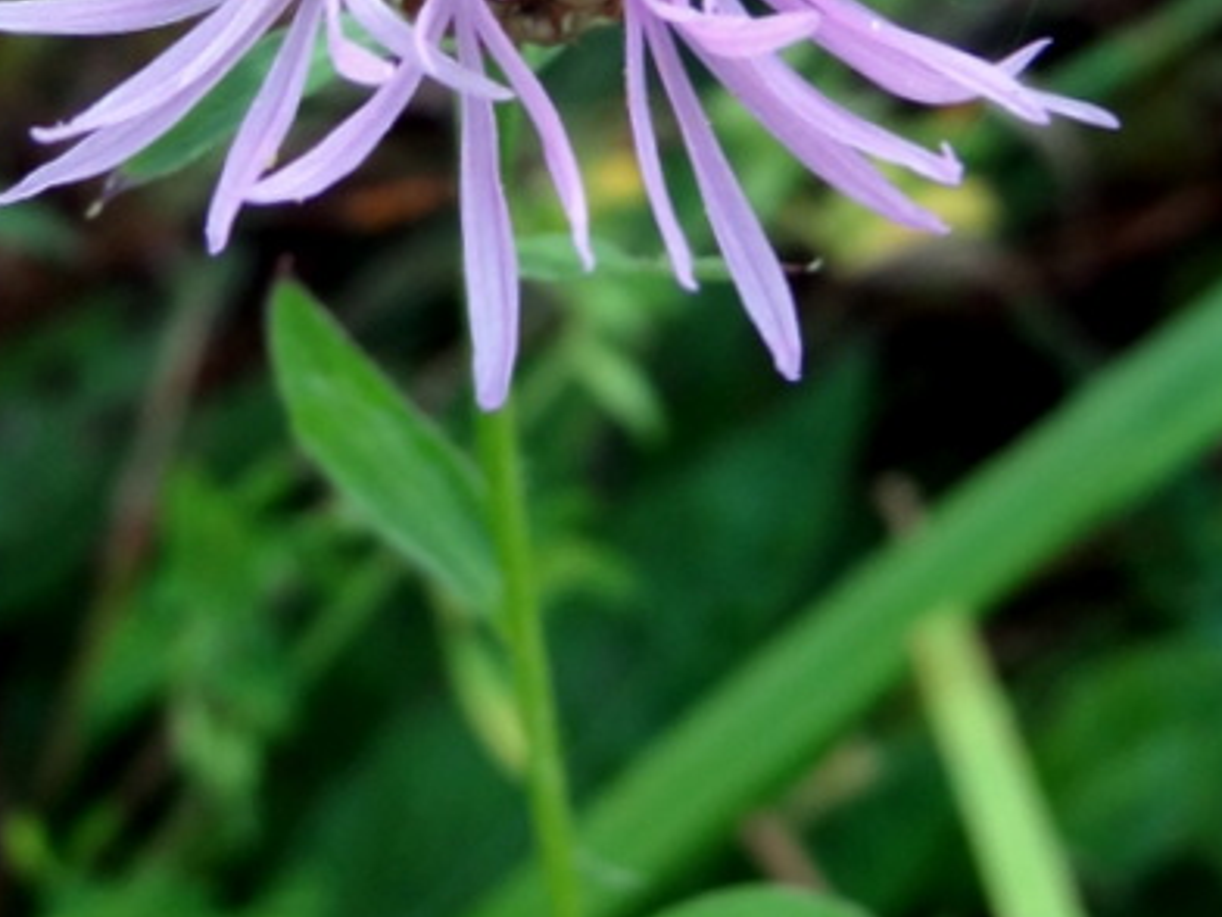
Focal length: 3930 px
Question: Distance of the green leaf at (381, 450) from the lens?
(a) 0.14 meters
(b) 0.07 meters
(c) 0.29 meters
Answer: (a) 0.14 meters

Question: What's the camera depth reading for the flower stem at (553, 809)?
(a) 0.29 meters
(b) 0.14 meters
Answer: (b) 0.14 meters

